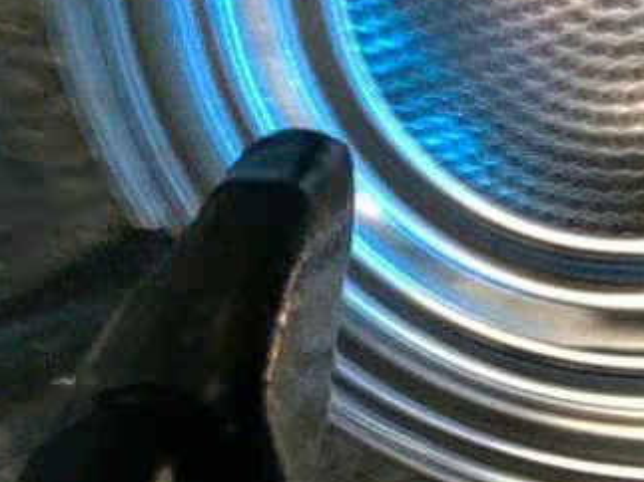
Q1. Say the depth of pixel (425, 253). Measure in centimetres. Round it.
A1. 47 centimetres

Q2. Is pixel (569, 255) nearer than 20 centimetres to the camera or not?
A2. No

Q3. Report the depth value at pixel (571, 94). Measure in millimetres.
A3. 421 millimetres

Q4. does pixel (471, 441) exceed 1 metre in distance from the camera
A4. No

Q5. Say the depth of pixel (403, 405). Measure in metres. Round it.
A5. 0.46 metres

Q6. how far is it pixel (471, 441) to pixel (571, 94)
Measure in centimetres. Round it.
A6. 20 centimetres

